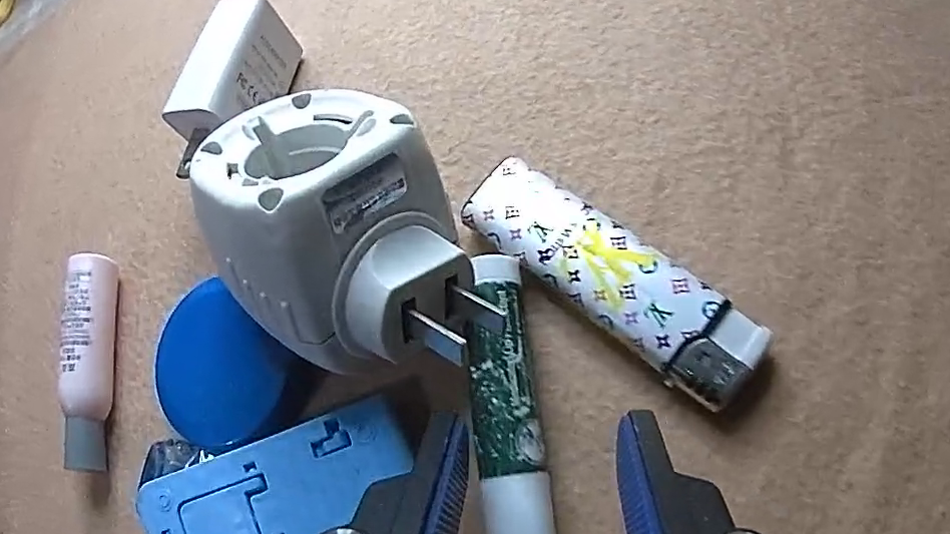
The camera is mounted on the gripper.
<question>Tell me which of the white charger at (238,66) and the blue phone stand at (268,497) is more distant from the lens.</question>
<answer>The white charger, by depth.</answer>
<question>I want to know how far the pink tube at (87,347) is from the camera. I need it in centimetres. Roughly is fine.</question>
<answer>The depth is 16 centimetres.</answer>
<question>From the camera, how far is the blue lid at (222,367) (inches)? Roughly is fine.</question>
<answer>Around 6 inches.</answer>
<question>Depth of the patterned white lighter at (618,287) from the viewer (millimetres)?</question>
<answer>About 145 millimetres from the camera.</answer>
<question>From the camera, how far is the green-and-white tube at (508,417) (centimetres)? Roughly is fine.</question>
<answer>Approximately 13 centimetres.</answer>
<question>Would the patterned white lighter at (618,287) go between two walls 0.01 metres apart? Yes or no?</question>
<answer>no</answer>
